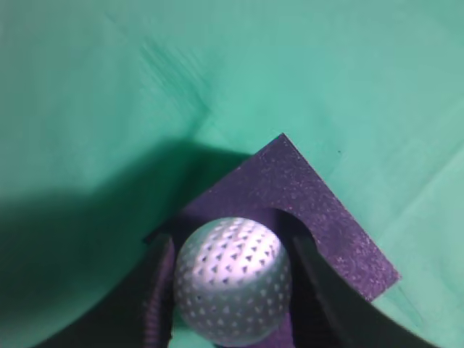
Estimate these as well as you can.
Along the viewing direction, how far away is the ball @ <232, 278>? 0.101 metres
The spot at <350, 36> — depth? 0.272 metres
Where along the depth axis is the spot at <117, 126>, counting from the camera? 0.267 metres
how far away is the spot at <164, 319> from the spot at <350, 36> 0.253 metres
Quick one: how much further out is the spot at <376, 43> than the spot at <164, 319>? 0.188 metres
